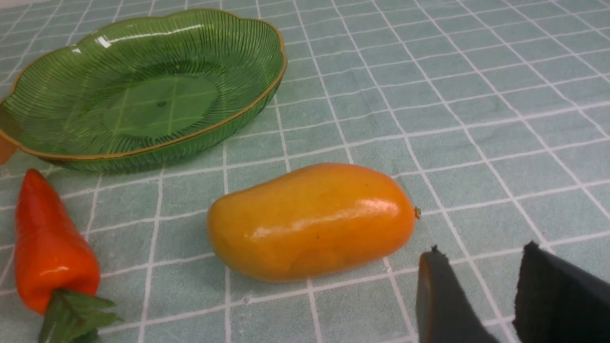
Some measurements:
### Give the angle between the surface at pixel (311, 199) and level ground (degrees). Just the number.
11

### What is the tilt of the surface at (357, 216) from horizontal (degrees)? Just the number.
40

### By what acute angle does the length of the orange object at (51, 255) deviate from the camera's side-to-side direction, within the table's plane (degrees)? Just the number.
60

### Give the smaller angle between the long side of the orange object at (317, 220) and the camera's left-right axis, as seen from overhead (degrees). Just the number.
10

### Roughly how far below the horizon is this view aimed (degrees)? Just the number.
41

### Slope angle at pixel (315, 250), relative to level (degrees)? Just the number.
70

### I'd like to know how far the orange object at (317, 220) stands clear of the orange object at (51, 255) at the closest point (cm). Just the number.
6.6

